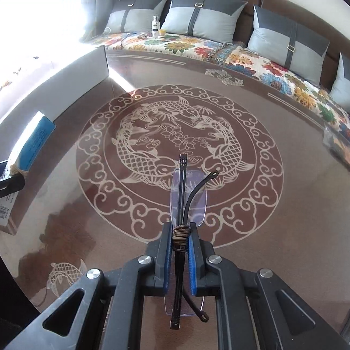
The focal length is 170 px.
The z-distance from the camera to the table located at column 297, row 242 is 6.9 inches.
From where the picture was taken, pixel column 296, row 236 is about 7.1 inches away.
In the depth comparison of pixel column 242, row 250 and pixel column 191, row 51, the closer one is pixel column 242, row 250.
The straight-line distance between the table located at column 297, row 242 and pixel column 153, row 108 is 12.9 inches.
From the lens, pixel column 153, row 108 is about 11.5 inches away.
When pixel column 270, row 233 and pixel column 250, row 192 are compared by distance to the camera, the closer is pixel column 270, row 233.
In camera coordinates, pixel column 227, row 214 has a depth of 7.8 inches.
